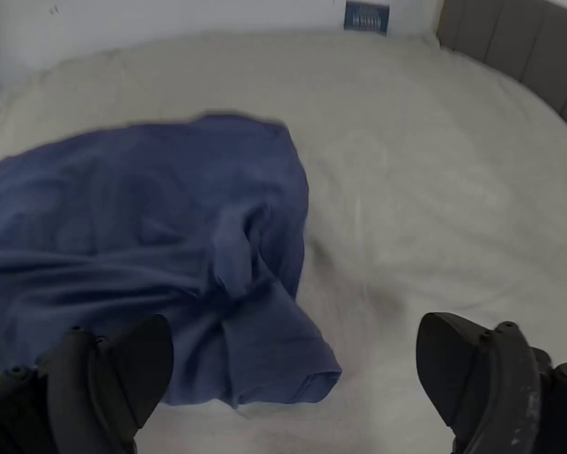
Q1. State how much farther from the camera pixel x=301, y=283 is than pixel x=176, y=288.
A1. Something like 2.6 centimetres.

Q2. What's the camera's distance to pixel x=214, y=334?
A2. 15.0 centimetres from the camera.

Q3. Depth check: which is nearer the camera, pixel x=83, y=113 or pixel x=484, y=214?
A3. Closer: pixel x=484, y=214

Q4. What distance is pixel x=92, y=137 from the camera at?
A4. Depth: 25.3 centimetres.

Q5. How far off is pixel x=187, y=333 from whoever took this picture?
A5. Somewhere near 14.3 centimetres.

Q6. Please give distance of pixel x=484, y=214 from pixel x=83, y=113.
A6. I get 62.5 centimetres.

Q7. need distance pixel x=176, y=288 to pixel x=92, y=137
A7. About 23.5 centimetres.

